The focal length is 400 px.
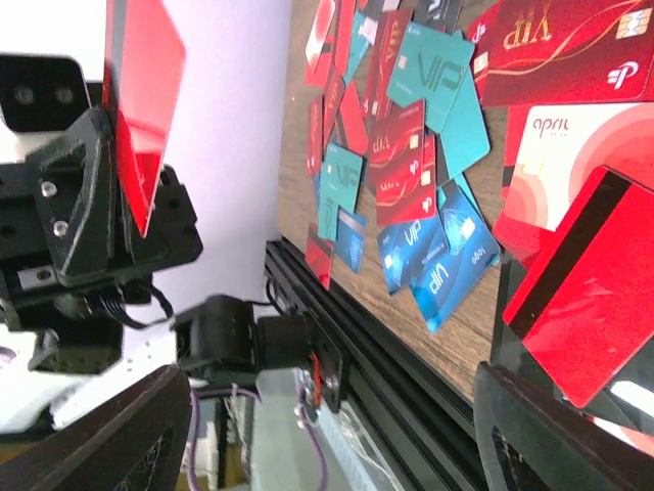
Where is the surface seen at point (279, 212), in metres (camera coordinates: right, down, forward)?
(-0.074, -0.054, 0.652)

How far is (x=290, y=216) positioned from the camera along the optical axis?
0.59 metres

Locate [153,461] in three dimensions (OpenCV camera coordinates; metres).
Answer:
(-0.035, 0.044, 0.080)

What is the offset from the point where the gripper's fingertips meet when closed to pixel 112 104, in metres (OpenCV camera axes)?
(-0.079, -0.086, 0.049)

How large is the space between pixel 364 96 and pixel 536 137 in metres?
0.20

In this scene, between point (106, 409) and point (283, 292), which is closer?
point (106, 409)

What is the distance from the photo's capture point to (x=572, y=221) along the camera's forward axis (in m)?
0.17

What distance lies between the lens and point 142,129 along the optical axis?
4.99 inches

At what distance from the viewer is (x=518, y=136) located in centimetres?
19.8

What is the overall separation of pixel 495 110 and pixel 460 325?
0.12m

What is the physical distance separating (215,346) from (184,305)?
365 mm

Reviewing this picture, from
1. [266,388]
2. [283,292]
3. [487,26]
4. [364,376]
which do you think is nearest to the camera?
[487,26]

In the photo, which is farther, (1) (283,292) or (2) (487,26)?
(1) (283,292)

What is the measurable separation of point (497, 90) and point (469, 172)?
0.151 ft

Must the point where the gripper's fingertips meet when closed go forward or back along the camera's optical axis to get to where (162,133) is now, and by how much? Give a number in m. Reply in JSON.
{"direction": "forward", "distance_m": 0.022}

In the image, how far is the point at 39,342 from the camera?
0.32m

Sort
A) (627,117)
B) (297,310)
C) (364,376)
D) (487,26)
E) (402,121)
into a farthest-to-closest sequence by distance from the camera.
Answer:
(297,310)
(364,376)
(402,121)
(487,26)
(627,117)

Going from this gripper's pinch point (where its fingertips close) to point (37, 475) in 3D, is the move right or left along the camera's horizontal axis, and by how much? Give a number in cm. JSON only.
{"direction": "left", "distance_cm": 3.9}

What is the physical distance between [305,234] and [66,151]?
1.187 feet

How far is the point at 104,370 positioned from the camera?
0.34 metres

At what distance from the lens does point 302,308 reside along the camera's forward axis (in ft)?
1.65

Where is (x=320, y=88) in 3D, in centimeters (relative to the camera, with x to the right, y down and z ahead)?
(-0.5, -18.6, 47.3)

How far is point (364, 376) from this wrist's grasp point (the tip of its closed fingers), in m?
0.28

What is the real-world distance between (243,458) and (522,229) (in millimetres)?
968

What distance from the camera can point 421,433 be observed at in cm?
27.2

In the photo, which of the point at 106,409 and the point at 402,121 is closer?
the point at 106,409

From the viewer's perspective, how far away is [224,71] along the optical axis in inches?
25.72
